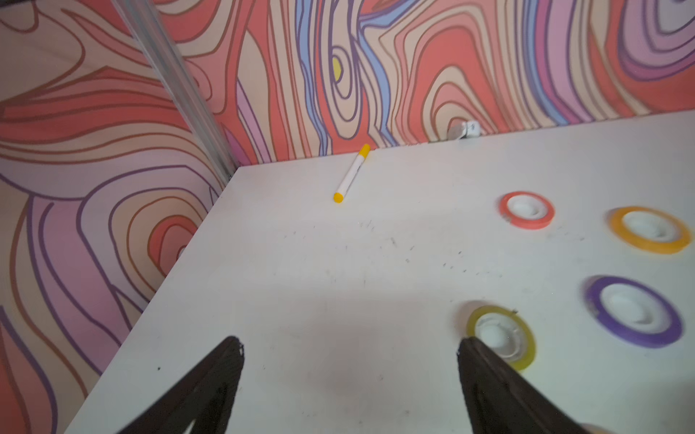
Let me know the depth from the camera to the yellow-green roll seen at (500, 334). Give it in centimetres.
20.8 centimetres, roughly.
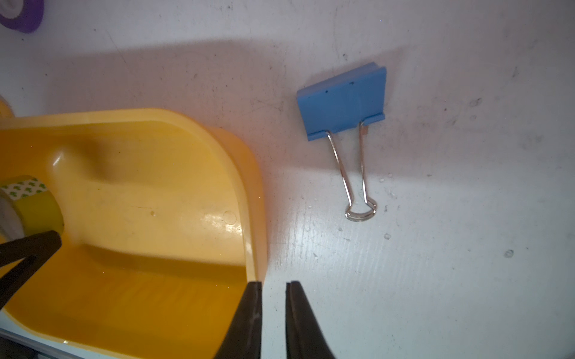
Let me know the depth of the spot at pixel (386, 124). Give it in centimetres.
13.6 centimetres, roughly.
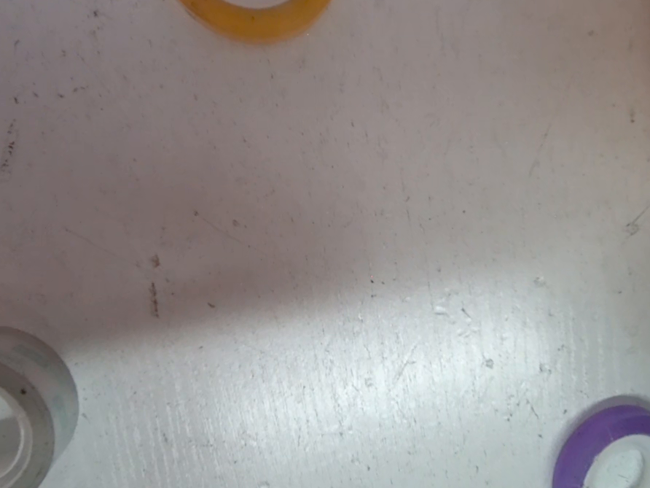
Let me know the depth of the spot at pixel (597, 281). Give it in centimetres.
17.0 centimetres, roughly.
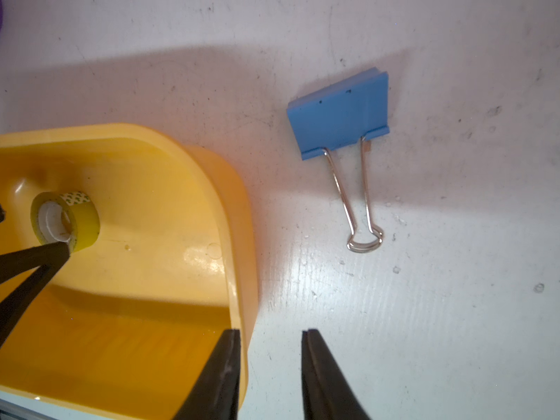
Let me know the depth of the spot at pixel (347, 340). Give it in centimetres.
17.6 centimetres, roughly.
